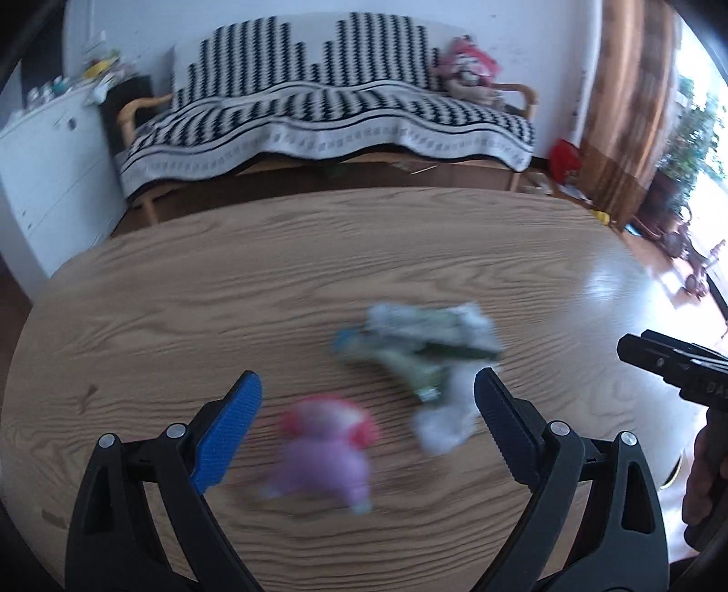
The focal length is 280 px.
### What's the distance from my viewpoint to point (335,221)?
(A) 14.2 inches
(B) 6.6 inches
A

### distance camera point (458,375)
(A) 17.7 inches
(B) 11.7 inches
(C) 7.8 inches
(D) 5.1 inches
C

### Not the pixel distance, the real one: how far is point (141,220) from point (579,351)?
(A) 71.5 inches
(B) 44.3 inches
A

### Depth to point (384,507), please.
(A) 6.1 inches
(B) 3.0 inches
A

### Tell which is farther away: point (317,365) or point (141,220).
(A) point (141,220)
(B) point (317,365)
A

### From the camera, how far is point (579,351)?
(A) 5.4 inches
(B) 9.5 inches
(C) 16.9 inches
B

### Give an estimate of the distance between point (317,365) and point (335,221).
(A) 4.2 inches
(B) 2.1 inches
(C) 15.8 inches
(D) 8.1 inches
D

### Find the distance between point (227,221) and the camera.
(A) 14.2 inches
(B) 6.8 inches
(C) 9.8 inches
A

